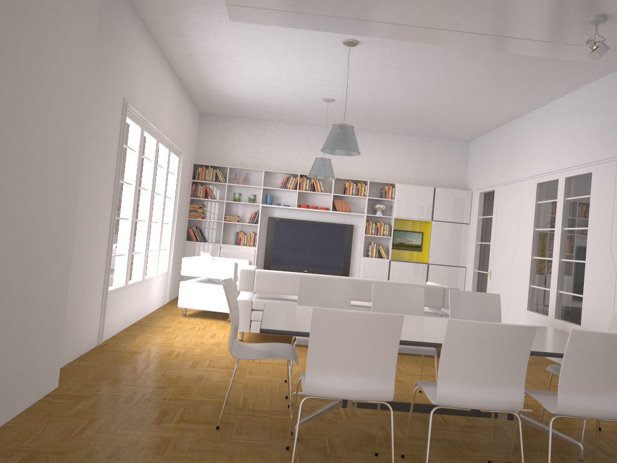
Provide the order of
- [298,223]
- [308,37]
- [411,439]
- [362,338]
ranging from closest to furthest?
[362,338] < [411,439] < [308,37] < [298,223]

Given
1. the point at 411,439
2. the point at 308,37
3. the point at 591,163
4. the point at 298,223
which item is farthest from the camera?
the point at 298,223

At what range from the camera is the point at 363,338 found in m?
2.74

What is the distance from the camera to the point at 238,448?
10.3 ft

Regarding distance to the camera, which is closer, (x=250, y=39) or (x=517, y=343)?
(x=517, y=343)

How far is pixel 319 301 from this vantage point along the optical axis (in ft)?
15.5

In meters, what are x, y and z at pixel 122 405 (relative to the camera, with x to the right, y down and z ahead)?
(-1.29, 1.28, 3.70)

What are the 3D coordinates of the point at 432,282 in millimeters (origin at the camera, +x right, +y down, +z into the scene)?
(1617, 807, 6941)

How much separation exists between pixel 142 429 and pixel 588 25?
15.6 ft

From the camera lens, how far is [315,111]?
936cm

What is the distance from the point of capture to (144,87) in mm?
6227

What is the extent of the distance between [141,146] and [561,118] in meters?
5.49

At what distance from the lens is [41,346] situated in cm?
361

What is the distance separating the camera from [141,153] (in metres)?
6.39

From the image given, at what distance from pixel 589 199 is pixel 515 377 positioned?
14.5ft

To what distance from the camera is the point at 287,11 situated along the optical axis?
4.90 meters

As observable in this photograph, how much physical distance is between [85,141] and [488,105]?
5.83 m

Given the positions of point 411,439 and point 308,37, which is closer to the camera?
point 411,439

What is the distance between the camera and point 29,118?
10.3ft

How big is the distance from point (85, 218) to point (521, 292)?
241 inches

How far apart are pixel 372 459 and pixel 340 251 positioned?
23.6ft

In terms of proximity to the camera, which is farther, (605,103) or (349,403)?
(605,103)

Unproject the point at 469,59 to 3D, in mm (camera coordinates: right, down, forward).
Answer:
(1861, -1857, 6192)
